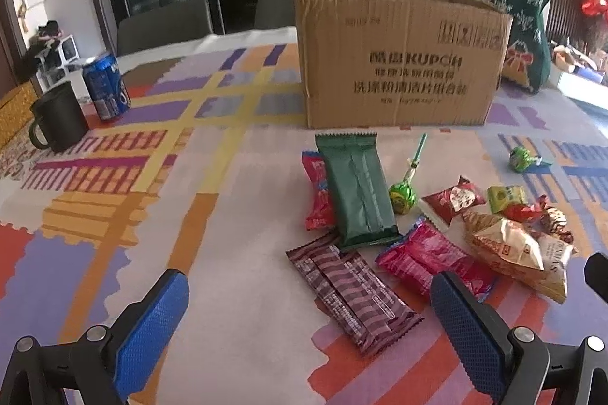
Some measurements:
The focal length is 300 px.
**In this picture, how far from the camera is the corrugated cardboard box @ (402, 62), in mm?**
266 millimetres

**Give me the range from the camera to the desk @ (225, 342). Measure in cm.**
16.7 centimetres

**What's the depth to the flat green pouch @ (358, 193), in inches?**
8.5 inches

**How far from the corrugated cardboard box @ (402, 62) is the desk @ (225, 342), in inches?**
11.2 inches

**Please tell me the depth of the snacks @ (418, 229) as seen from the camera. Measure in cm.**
21.1 centimetres

